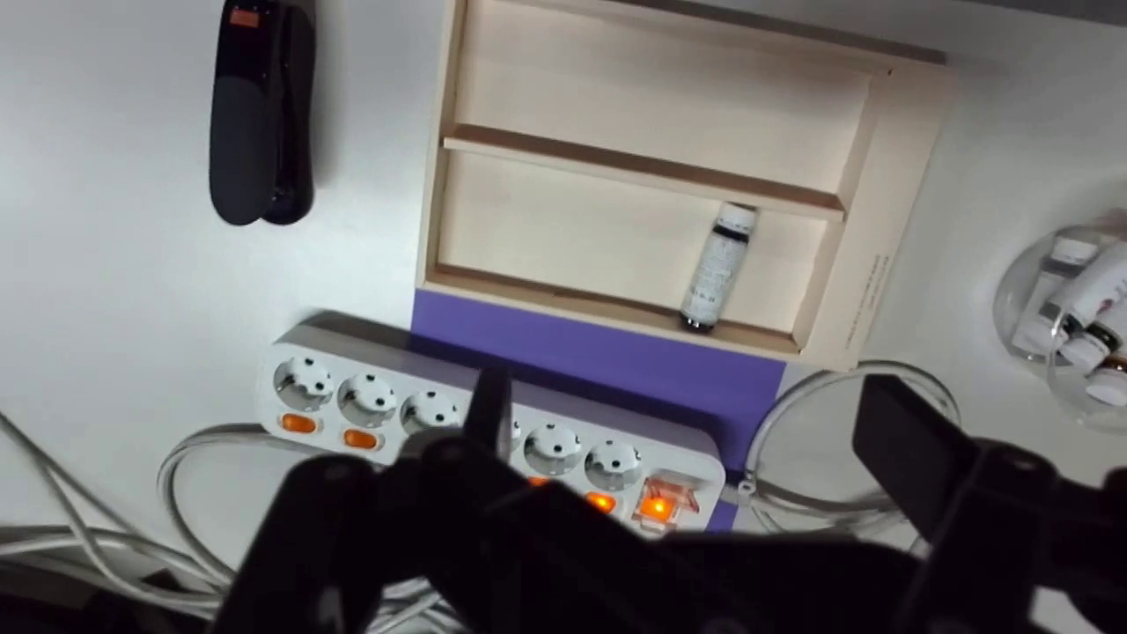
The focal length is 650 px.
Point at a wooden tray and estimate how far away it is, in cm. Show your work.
Position in the image: (631, 113)
Opposite edges: (436, 122), (906, 216)
Span in pixels = sqrt((906 - 436)^2 + (216 - 122)^2) = 479 px
Real span: about 28.5 cm
Distance from the camera = focal length * real span / span in pixels = 650 * 28.5 / 479 = 38.7 cm
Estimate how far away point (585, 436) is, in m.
0.440
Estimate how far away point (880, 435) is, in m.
0.149
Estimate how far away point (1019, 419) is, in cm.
46.0
